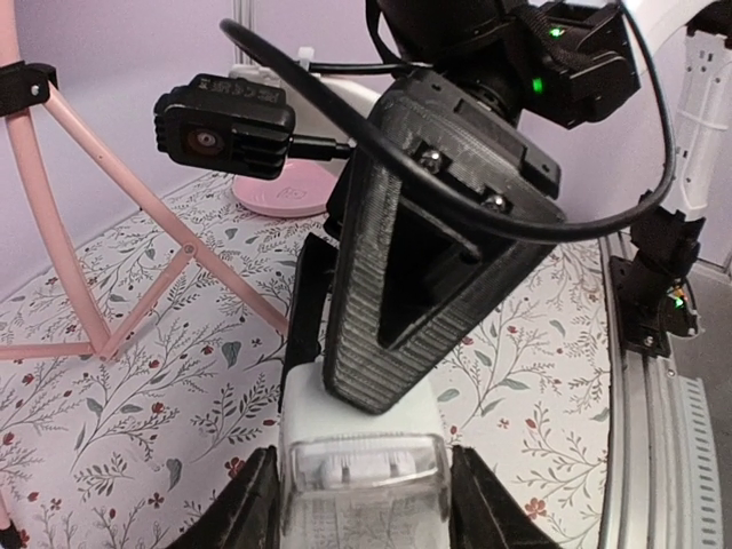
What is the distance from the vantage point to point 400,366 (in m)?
0.087

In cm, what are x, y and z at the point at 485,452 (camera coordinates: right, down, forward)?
(9.7, 14.5, 27.7)

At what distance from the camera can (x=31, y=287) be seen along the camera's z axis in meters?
0.405

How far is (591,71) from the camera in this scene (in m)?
0.153

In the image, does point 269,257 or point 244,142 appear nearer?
point 244,142

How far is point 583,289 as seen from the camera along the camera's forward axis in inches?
17.80

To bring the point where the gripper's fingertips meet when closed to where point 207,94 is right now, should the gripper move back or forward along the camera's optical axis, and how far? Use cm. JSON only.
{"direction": "forward", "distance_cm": 3.1}

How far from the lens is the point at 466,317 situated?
9.5cm

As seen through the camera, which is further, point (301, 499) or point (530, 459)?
point (530, 459)

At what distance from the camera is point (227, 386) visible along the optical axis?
32.0 cm

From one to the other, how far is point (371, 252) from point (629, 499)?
317mm

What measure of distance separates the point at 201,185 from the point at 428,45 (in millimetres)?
600

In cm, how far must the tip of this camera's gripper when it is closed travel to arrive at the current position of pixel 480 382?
26.8

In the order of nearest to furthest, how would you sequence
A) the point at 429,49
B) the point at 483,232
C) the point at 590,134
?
the point at 483,232 → the point at 429,49 → the point at 590,134

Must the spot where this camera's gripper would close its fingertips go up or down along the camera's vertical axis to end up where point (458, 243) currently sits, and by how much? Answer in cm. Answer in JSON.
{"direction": "up", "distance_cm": 5.9}

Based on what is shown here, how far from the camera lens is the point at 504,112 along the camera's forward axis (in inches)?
6.59

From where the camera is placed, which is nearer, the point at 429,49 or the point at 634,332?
the point at 429,49

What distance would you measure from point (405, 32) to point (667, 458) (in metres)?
0.389

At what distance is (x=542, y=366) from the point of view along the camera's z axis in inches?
13.74

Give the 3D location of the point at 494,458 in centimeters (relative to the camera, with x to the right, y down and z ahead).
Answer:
(10.4, 14.8, 27.2)

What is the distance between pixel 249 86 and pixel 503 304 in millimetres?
372

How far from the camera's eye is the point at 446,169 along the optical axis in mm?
100

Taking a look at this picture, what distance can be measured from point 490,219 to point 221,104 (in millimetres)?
101

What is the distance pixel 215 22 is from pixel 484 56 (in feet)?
2.259

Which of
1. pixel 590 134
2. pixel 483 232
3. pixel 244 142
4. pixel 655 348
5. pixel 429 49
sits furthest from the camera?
pixel 590 134

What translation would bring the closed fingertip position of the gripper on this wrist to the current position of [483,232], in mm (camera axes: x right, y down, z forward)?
(33, -62, 10)

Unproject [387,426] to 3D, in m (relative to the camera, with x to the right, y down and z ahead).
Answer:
(0.006, 0.036, 0.084)
